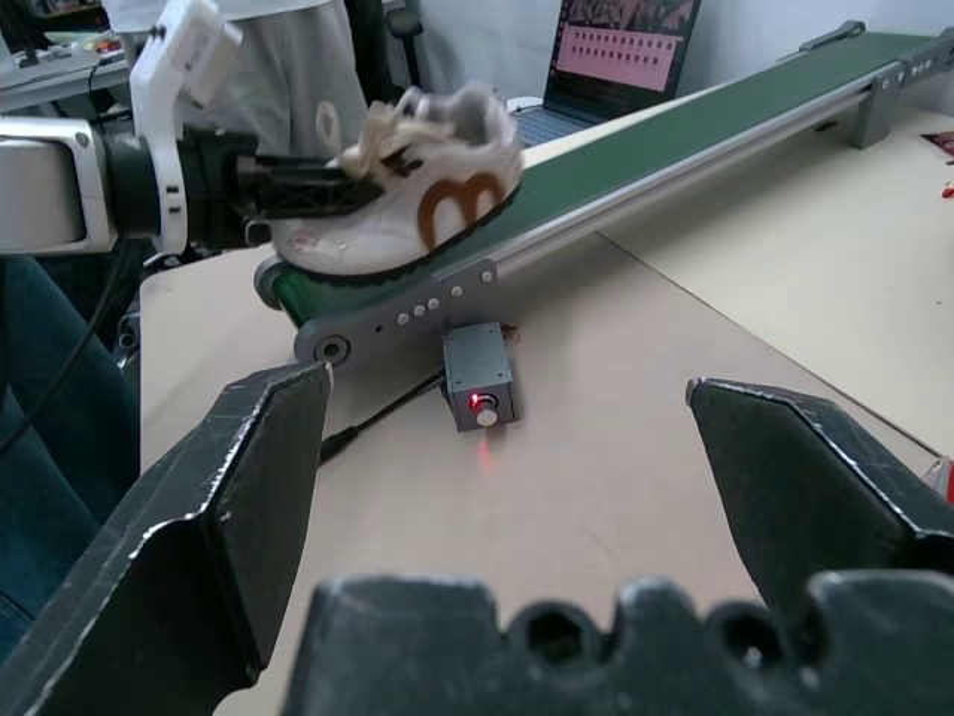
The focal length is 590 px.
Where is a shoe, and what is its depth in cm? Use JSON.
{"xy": [433, 170], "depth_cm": 32.7}
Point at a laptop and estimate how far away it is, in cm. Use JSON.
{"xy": [617, 55], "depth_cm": 88.7}
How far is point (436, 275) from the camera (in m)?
0.357
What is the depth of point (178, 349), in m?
0.456
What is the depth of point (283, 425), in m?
0.077
